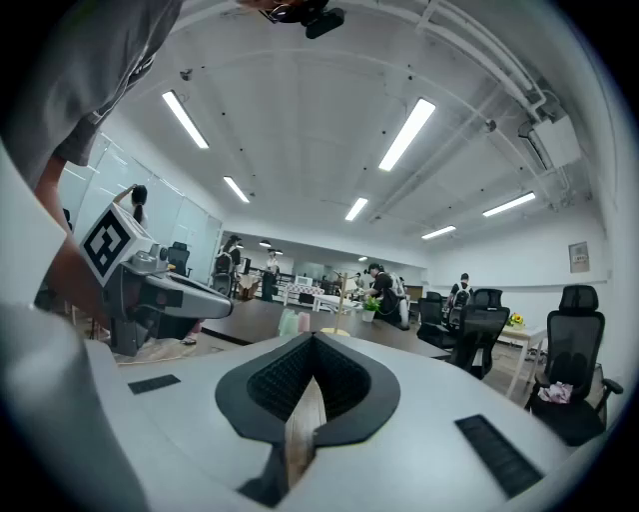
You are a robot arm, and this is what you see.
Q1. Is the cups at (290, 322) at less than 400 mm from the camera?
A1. No

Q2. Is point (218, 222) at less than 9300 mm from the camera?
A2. Yes

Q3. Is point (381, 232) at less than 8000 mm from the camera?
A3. Yes

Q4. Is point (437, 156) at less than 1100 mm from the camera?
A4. No

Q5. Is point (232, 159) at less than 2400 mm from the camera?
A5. No

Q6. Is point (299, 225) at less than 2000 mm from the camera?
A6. No

